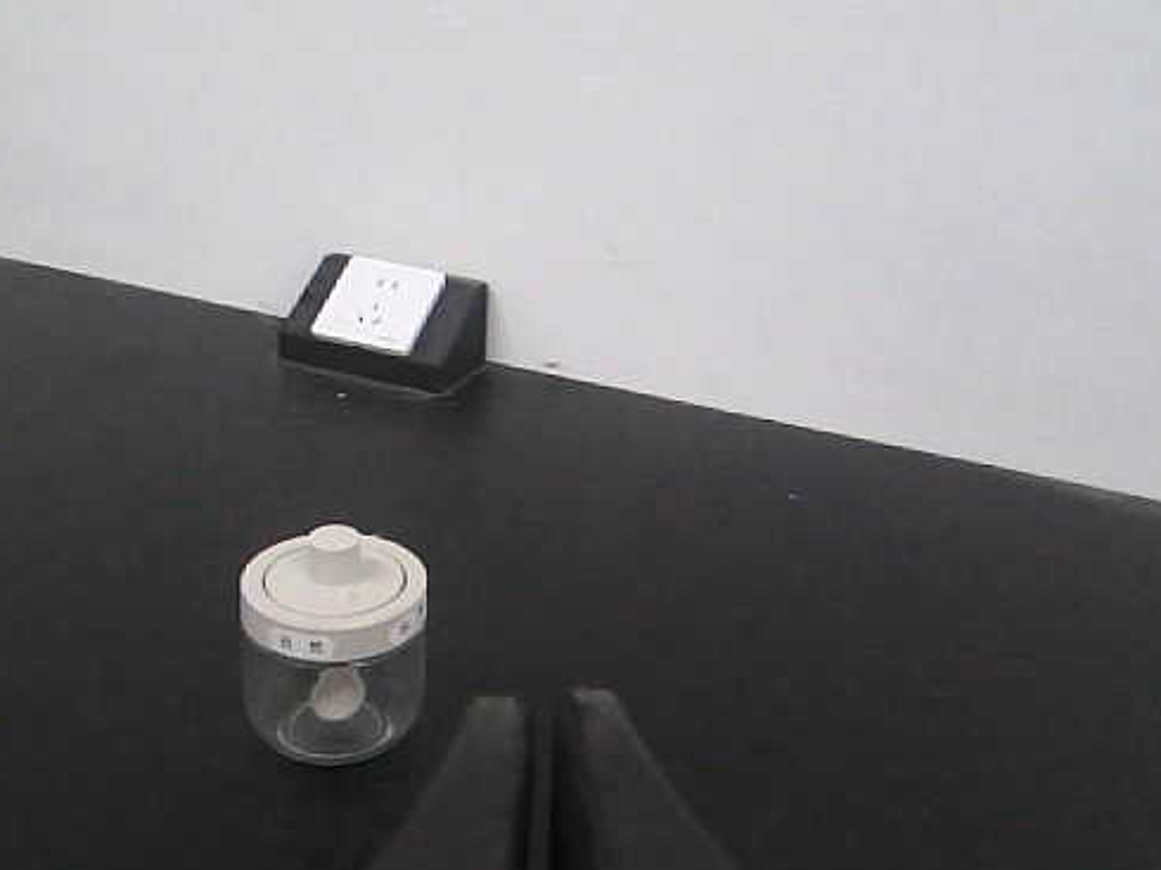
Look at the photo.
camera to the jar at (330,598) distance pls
19.1 inches.
